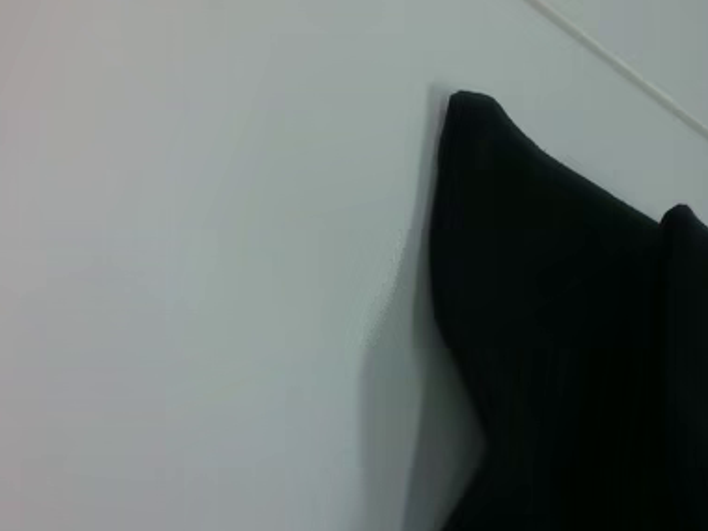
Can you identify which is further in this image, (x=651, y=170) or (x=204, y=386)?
(x=651, y=170)

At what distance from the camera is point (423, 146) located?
0.276m

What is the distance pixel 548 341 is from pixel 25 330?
12.6cm

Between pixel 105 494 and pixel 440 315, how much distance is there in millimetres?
93

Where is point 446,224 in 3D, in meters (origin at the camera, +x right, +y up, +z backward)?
(0.022, 0.010, -0.267)

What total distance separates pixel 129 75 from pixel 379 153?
6.3 cm

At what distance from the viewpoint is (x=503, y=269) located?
271mm

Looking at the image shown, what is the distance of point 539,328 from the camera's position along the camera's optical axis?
26.8 centimetres

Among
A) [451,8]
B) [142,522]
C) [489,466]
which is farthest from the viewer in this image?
[451,8]

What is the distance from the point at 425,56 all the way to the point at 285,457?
0.390 feet

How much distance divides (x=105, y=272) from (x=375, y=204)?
0.072m

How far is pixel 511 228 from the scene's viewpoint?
0.277 m

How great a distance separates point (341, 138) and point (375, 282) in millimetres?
35

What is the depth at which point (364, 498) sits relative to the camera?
0.225 m

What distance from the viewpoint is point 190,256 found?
22.2 cm

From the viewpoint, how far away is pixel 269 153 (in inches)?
9.61

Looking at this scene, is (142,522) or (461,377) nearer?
(142,522)

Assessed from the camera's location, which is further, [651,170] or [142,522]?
[651,170]

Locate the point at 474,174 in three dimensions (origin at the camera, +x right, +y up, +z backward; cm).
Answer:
(2.9, 2.2, -27.8)

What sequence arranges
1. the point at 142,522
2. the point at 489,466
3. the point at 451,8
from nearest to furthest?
the point at 142,522 → the point at 489,466 → the point at 451,8

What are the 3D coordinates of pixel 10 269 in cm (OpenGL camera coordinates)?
(-5.9, -0.1, -19.7)

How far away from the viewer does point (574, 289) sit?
279 millimetres

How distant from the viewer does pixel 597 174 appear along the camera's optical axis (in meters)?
0.313
